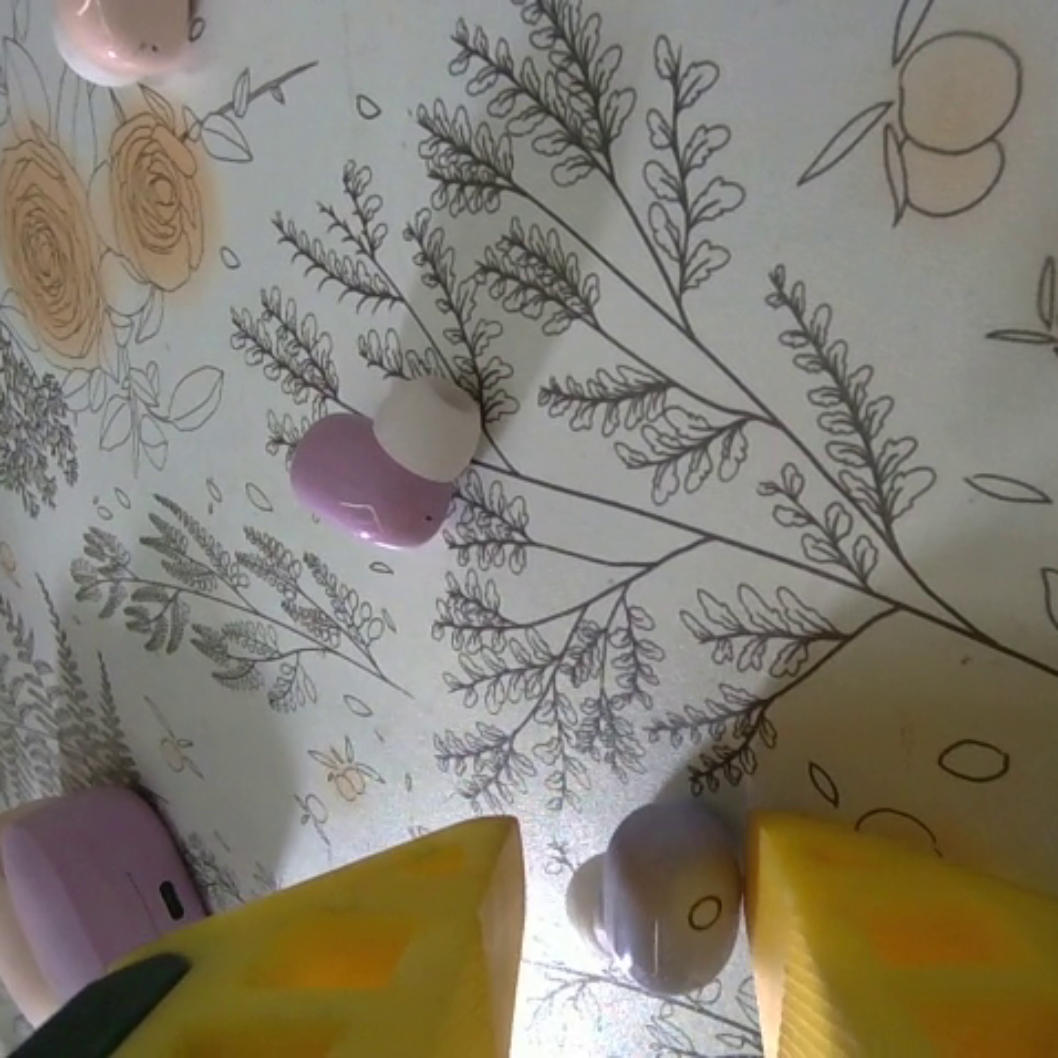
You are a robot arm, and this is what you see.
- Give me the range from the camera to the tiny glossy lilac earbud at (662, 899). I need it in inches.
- 3.5 inches, roughly.
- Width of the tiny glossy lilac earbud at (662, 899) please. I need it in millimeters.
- About 17 millimeters, judging by the image.
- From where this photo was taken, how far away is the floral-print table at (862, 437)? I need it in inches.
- That's 3.1 inches.
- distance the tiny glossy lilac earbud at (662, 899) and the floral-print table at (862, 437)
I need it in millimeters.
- Around 51 millimeters.
